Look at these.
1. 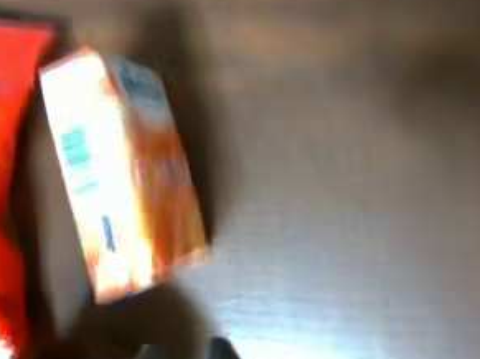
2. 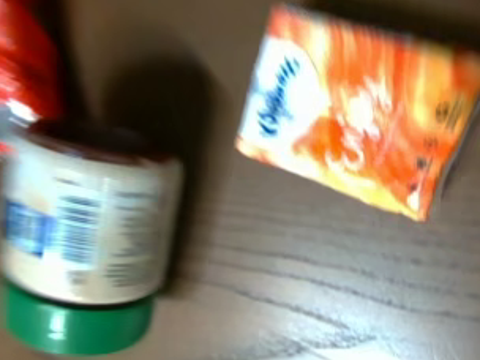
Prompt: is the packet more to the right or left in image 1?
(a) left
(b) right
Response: (a) left

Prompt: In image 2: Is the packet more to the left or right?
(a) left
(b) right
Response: (b) right

